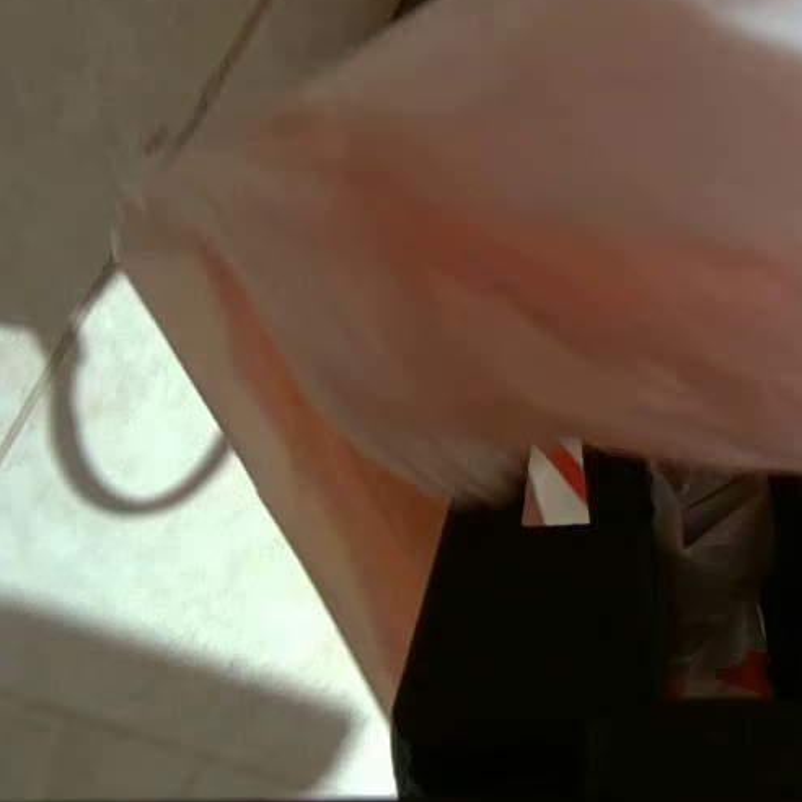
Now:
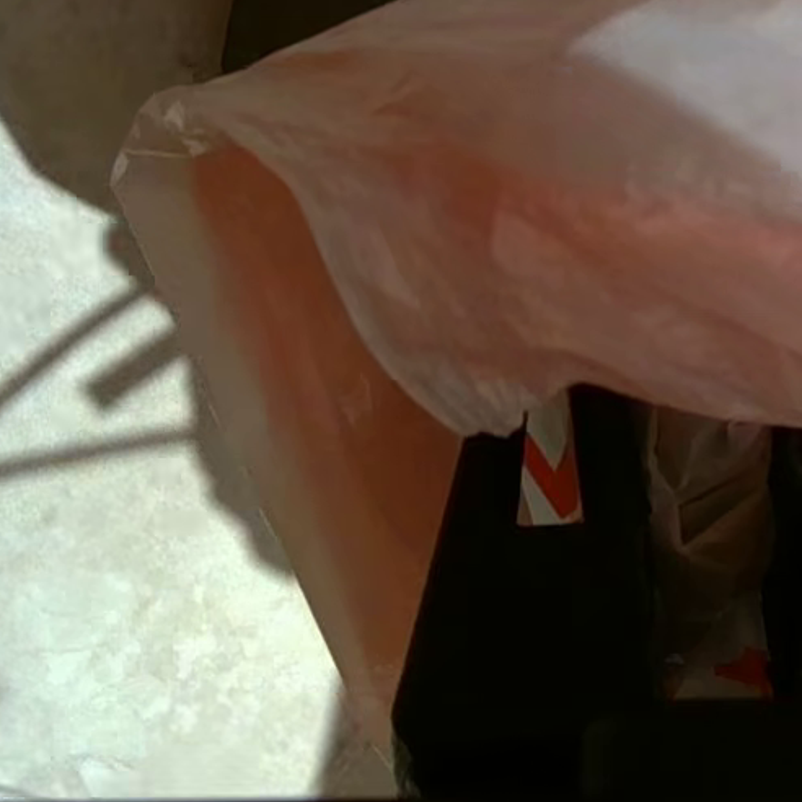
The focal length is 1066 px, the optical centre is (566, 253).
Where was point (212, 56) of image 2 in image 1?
hidden
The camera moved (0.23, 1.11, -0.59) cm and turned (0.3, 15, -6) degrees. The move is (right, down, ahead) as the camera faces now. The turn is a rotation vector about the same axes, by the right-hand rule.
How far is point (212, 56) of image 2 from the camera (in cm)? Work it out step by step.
Same point in image 1: hidden, so can't triangulate
Depth ≈ 36.2 cm
